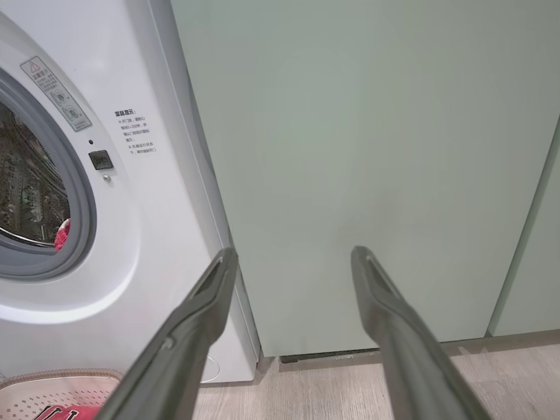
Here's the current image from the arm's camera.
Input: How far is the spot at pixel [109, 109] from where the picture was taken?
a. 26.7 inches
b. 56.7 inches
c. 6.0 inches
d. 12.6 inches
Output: d
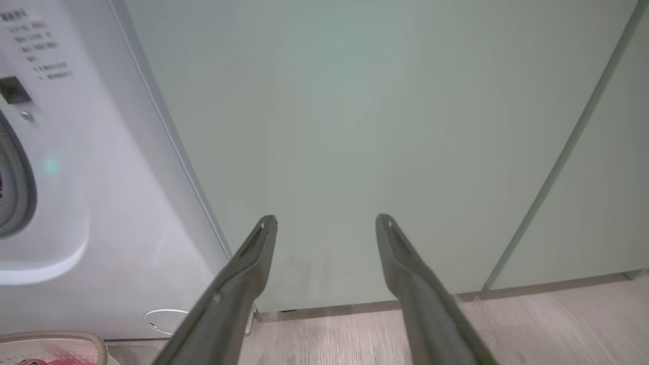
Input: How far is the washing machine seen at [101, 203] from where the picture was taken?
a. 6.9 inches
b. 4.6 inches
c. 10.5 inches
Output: c
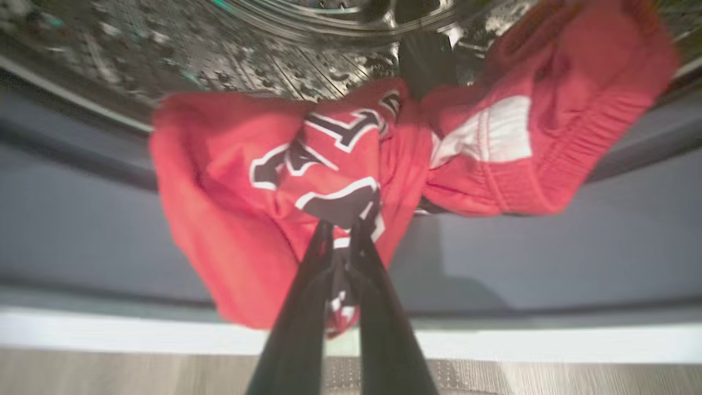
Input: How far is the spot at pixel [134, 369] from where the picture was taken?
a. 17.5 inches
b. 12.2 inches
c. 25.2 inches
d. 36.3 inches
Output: a
